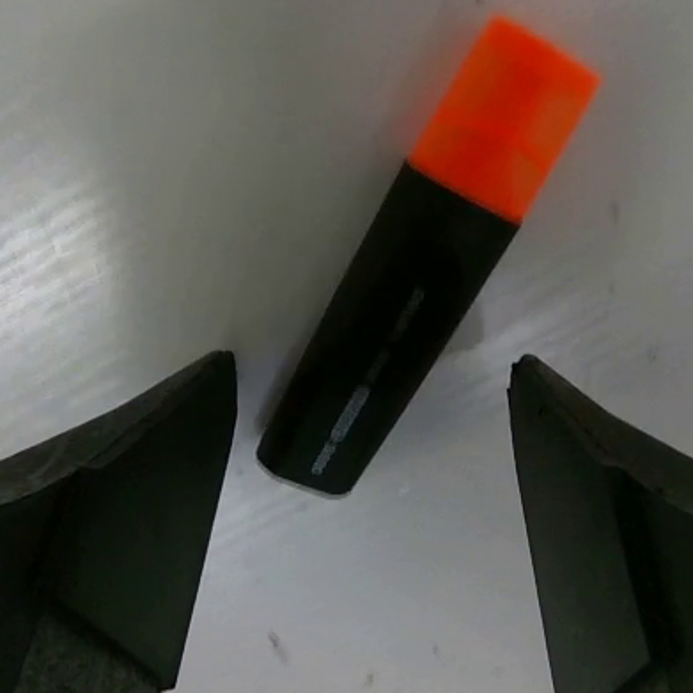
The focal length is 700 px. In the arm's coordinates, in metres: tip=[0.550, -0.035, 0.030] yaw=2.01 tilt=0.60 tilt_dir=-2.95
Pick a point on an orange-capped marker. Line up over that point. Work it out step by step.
Orange-capped marker: pixel (420, 261)
Spot straight below the gripper: (369, 369)
Gap right in the picture: about 0.010 m
Gap up in the picture: about 0.025 m
Picture right, in the arm's axes = (cos(yaw), sin(yaw)) = (cos(2.01), sin(2.01)) = (-0.425, 0.905)
Picture up, in the arm's axes = (-sin(yaw), cos(yaw)) = (-0.905, -0.425)
Move = gap right * picture right + gap up * picture up = 0.010 * (-0.425, 0.905) + 0.025 * (-0.905, -0.425) = (-0.027, -0.002) m
Goal = tip + move = (0.550, -0.035) + (-0.027, -0.002) = (0.523, -0.037) m
Length of the move = sqrt((-0.027)^2 + (-0.002)^2) = 0.027 m
Already lined up (within 0.02 m)? 0.027 >= 0.02, so no
